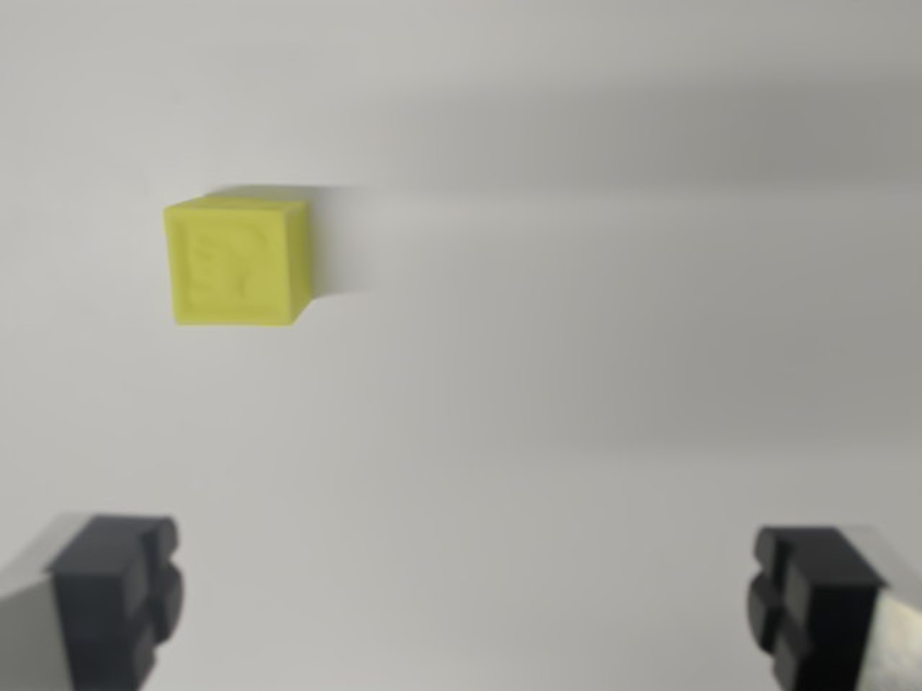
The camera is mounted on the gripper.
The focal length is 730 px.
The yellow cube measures eight centimetres across.
